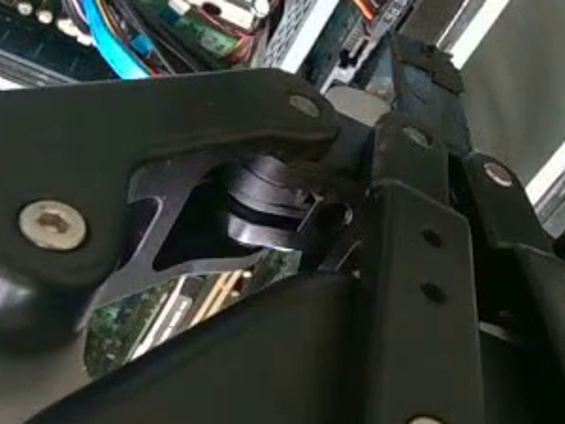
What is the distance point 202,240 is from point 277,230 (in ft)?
0.036

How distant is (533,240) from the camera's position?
0.112m

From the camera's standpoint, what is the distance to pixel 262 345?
0.076 metres

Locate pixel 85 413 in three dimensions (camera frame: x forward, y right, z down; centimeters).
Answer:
(6.4, -1.5, 1.6)

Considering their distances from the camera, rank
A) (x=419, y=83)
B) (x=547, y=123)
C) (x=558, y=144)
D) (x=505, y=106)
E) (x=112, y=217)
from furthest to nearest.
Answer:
(x=505, y=106), (x=547, y=123), (x=558, y=144), (x=419, y=83), (x=112, y=217)

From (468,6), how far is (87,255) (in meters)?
0.153

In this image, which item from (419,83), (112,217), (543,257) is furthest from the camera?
(419,83)

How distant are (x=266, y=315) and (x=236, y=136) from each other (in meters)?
0.029

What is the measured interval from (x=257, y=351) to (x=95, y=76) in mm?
295

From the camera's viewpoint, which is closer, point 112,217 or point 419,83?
point 112,217

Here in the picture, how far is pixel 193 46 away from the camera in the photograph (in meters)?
0.302

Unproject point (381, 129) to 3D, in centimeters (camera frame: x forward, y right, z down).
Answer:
(12.1, 1.6, -1.4)

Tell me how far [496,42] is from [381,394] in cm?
28.6

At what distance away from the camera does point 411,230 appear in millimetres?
90

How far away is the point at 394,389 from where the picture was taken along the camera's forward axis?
0.226 ft

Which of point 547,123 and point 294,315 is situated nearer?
point 294,315

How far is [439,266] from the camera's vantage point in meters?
0.087

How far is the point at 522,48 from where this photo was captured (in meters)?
0.297

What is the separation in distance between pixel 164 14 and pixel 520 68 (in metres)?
0.147

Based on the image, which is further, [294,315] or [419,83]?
[419,83]

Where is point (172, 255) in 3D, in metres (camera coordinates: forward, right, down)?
(0.107, -0.015, 0.006)

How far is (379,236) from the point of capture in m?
0.089

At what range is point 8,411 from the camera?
0.222 feet
